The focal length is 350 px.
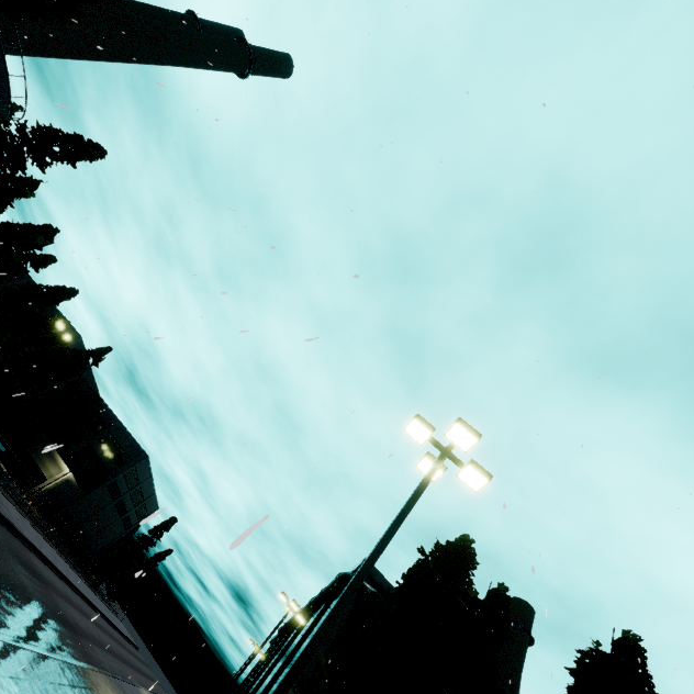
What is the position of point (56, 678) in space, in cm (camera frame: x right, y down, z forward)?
(-1086, 1242, 1319)

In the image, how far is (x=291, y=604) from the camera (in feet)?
79.4

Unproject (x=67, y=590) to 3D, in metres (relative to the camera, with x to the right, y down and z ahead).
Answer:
(-25.83, 22.56, 32.59)

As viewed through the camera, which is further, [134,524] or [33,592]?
[134,524]

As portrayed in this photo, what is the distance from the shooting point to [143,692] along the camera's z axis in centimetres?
3469

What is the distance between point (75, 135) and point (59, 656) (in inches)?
1367

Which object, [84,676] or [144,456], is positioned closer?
[84,676]

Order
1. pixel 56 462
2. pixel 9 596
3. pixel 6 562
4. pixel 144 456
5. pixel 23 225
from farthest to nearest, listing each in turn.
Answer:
1. pixel 144 456
2. pixel 56 462
3. pixel 23 225
4. pixel 6 562
5. pixel 9 596

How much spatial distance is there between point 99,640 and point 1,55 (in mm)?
48166

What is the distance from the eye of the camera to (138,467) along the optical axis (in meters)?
61.5

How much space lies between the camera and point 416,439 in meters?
9.86

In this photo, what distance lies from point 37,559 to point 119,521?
47.0 m

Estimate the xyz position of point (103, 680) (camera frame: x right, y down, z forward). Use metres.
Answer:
(-14.39, 19.80, 20.89)

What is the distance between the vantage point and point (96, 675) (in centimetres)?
1970

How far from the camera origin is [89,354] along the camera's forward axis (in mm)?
43098

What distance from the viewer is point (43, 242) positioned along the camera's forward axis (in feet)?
151

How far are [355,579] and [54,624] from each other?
23.9 meters

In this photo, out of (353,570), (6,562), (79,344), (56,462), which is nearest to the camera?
(6,562)

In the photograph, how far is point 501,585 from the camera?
52.0 ft

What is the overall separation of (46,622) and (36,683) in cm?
1033

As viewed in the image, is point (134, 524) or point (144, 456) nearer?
point (144, 456)

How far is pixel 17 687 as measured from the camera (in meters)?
9.60

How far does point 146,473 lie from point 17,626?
189 feet
